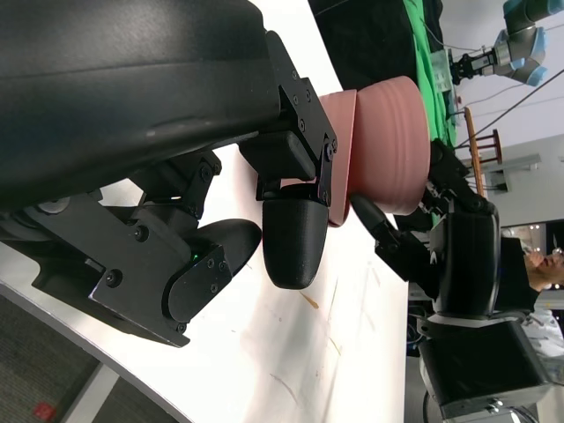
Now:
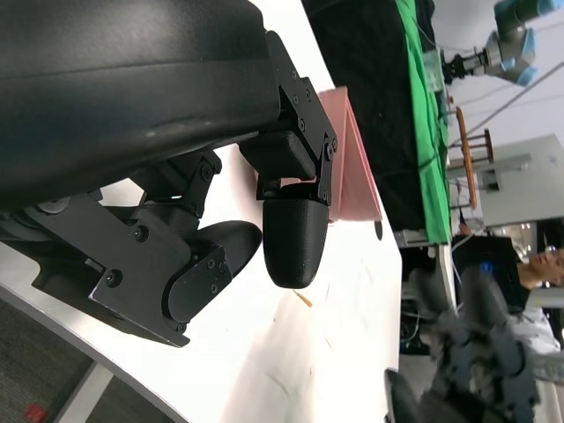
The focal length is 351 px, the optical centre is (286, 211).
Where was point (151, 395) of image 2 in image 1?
[156, 396]
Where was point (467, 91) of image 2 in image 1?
[475, 91]
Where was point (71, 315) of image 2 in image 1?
[76, 317]
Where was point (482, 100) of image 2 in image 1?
[491, 99]
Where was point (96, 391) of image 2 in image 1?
[103, 390]
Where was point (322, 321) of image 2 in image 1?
[328, 322]
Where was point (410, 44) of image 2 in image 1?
[417, 44]
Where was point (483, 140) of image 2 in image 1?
[491, 140]
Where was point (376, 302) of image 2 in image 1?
[383, 304]
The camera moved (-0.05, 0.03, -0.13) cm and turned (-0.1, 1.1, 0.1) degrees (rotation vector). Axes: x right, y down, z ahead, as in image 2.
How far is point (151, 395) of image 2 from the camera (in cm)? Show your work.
Match in image 1: (156, 396)
Lens distortion: small
Without the rotation = (156, 396) rotated by (0.1, -1.1, -0.1) degrees = (149, 397)
Shift in x = 149 − 151 = -2 px, too small to triangulate
Depth ≈ 20.1 cm
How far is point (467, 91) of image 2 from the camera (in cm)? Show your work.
Match in image 1: (475, 91)
Lens distortion: small
Without the rotation = (475, 91) rotated by (0.1, -1.1, -0.1) degrees = (466, 91)
Shift in x = 466 − 467 = -1 px, too small to triangulate
Depth ≈ 202.2 cm
